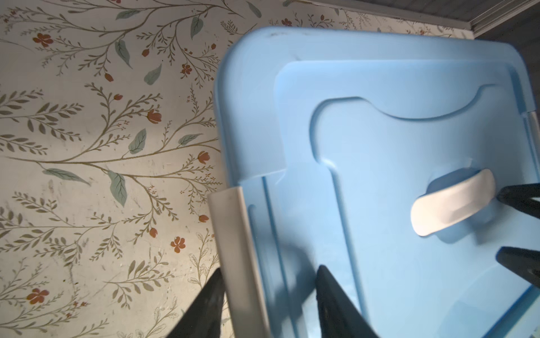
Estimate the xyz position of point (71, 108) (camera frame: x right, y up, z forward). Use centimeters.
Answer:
(-22.0, 6.3, 20.9)

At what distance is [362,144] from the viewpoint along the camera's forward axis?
0.373 feet

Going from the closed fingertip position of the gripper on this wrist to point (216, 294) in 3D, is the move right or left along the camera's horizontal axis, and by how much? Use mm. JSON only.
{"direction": "left", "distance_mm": 21}

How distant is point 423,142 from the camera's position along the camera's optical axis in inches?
5.29

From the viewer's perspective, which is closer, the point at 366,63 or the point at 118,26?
the point at 366,63

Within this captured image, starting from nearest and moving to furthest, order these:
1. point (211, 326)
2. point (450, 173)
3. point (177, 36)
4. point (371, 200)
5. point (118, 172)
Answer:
point (211, 326)
point (371, 200)
point (450, 173)
point (118, 172)
point (177, 36)

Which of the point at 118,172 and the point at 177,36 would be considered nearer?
the point at 118,172

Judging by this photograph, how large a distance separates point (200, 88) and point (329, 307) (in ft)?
0.884

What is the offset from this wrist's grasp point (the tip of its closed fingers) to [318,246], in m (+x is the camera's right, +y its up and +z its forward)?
(0.025, 0.014, 0.003)

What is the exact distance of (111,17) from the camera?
23.1cm

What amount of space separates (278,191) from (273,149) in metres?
0.019

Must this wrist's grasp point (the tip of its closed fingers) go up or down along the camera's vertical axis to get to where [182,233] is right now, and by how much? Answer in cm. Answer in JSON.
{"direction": "down", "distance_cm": 2.4}

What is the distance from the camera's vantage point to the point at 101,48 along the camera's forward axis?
22.4 centimetres

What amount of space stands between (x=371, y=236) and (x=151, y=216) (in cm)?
23.2

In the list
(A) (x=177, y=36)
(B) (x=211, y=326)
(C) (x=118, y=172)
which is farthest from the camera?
(A) (x=177, y=36)

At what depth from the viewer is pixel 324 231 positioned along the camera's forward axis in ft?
0.325

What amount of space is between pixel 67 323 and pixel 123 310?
0.152 feet

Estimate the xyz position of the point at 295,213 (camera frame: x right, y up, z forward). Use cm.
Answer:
(1.3, -2.0, 9.4)

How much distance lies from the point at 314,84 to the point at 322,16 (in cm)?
33.7

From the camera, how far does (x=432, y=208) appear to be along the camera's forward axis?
0.425 ft

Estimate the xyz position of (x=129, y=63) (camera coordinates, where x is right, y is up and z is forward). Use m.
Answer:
(-0.174, 0.121, 0.233)

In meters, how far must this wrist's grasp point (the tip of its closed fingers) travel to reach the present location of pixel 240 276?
0.019

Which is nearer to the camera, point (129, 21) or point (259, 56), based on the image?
point (259, 56)

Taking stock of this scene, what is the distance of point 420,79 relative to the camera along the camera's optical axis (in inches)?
5.49

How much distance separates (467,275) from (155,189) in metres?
0.301

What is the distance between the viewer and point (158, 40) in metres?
0.247

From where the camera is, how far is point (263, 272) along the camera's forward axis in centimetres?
8.3
